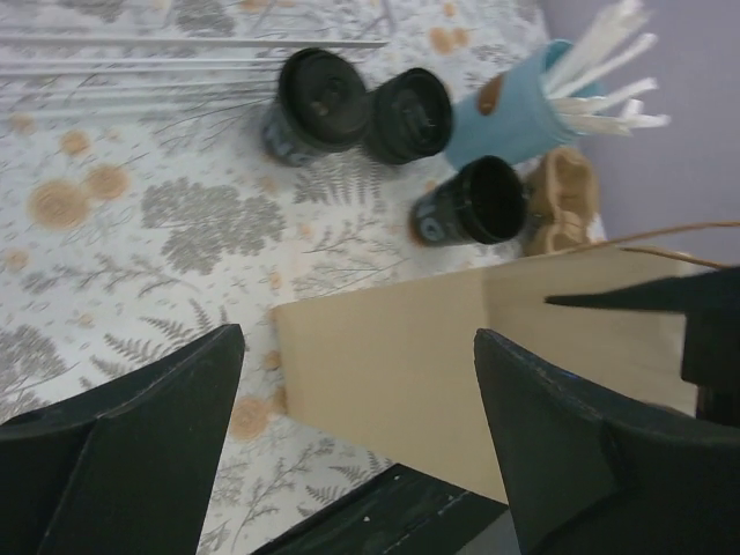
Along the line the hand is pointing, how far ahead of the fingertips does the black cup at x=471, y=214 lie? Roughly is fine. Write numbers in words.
two hundred forty-seven millimetres
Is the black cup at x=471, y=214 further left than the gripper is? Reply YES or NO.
NO
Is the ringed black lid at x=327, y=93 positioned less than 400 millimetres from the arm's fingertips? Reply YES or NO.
YES
